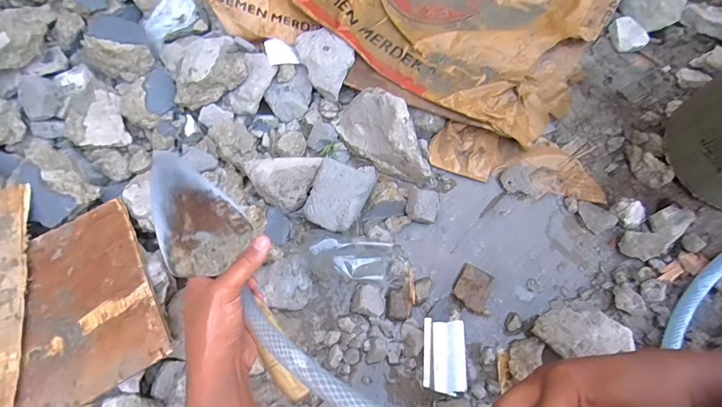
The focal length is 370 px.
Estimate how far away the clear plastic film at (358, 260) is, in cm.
53.8
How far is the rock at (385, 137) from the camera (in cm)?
58.0
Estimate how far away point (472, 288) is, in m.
0.513
